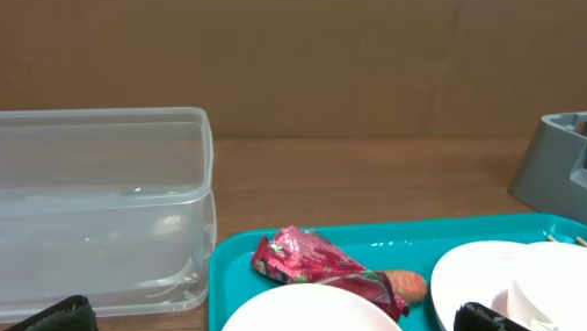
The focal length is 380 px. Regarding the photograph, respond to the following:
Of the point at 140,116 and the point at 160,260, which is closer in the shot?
the point at 160,260

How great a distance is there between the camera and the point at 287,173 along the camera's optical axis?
51.7 centimetres

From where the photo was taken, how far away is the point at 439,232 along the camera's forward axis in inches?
15.94

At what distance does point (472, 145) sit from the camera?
648 millimetres

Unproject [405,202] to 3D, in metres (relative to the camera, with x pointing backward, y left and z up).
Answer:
(-0.469, -0.137, -0.046)

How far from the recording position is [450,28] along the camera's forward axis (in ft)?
1.915

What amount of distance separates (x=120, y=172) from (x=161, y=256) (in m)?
0.183

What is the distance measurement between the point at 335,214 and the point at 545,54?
1.528 ft

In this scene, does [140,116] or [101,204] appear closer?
[101,204]

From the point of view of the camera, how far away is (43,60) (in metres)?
0.516

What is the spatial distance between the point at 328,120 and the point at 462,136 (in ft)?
0.801

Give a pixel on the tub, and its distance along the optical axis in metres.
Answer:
[56,224], 0.250 metres

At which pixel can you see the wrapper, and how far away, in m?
(317, 263), 0.312 m

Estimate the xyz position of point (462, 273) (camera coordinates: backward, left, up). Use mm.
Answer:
(-336, -150, -96)

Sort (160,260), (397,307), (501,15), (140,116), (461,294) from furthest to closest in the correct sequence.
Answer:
(501,15)
(140,116)
(461,294)
(160,260)
(397,307)

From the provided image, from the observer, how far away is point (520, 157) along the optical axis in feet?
2.018

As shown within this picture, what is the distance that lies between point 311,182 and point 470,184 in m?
0.220

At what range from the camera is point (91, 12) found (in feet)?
1.629

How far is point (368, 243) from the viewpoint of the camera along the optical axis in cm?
38.8
